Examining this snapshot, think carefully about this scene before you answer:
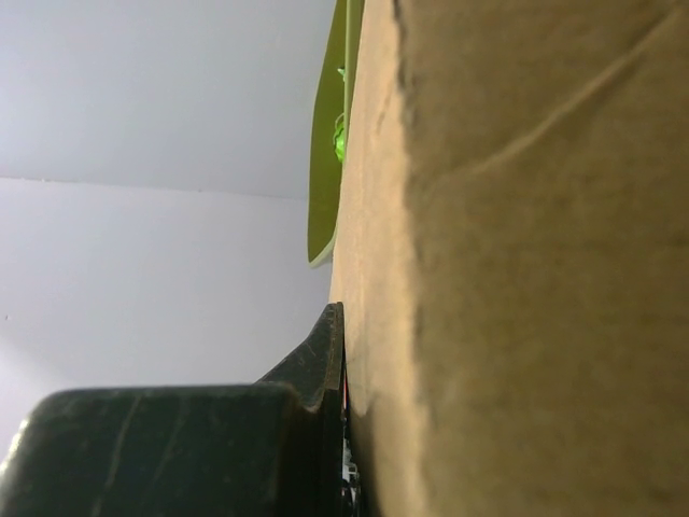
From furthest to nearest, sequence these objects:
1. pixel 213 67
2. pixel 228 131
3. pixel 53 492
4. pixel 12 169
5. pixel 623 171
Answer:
pixel 12 169, pixel 228 131, pixel 213 67, pixel 623 171, pixel 53 492

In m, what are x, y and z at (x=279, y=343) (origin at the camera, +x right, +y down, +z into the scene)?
(-0.141, 0.148, 0.808)

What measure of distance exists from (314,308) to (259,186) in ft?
0.917

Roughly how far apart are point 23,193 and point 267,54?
59.9cm

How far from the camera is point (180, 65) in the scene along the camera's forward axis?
598mm

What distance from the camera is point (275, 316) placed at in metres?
0.825

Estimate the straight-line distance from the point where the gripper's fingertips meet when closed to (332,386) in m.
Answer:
0.068

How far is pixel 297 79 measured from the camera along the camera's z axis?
0.633 m

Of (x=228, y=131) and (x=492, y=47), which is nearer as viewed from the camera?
(x=492, y=47)

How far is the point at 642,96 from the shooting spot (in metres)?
0.054

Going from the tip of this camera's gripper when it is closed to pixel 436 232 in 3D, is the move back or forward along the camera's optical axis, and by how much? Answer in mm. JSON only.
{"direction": "back", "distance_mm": 91}

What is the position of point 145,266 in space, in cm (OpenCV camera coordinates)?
(-40.0, 0.3, 81.4)

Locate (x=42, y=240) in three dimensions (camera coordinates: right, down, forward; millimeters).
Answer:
(-590, -46, 795)

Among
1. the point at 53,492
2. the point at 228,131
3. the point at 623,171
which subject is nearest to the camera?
the point at 53,492

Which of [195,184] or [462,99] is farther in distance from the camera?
[195,184]

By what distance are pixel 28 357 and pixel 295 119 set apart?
2.007ft

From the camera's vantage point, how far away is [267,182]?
0.875 m

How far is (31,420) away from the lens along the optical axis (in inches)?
1.29

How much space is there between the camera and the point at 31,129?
2.305 ft

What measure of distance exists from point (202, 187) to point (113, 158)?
0.170m

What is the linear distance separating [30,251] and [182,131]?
1.230ft

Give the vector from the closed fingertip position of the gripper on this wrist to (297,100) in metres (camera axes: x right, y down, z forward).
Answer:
(-0.087, -0.279, 0.523)

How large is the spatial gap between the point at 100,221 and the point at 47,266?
12.4cm

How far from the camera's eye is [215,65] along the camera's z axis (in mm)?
603

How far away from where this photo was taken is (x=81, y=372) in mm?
725

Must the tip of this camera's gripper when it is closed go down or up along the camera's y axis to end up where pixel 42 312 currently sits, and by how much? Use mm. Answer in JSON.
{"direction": "down", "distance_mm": 67}

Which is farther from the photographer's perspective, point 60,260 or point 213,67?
point 60,260
